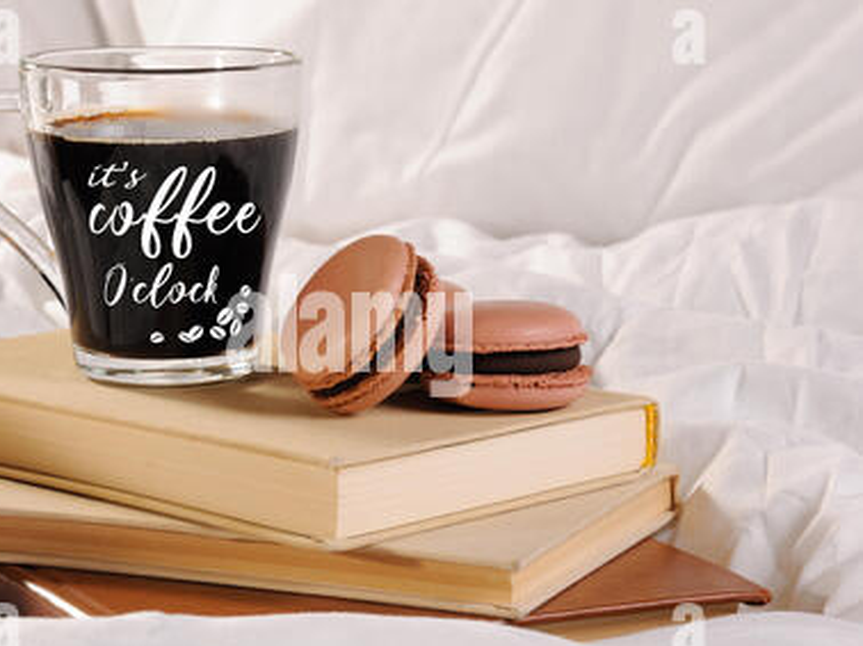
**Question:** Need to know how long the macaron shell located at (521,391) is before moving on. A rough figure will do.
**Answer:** Around 0.05 m.

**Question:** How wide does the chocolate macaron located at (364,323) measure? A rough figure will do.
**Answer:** Around 0.05 m.

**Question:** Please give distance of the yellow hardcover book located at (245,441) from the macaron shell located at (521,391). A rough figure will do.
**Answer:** Around 0.09 m.

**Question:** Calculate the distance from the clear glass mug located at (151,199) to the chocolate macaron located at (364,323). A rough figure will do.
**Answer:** Around 0.08 m.

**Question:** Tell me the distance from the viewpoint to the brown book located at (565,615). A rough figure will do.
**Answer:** Around 0.60 m.

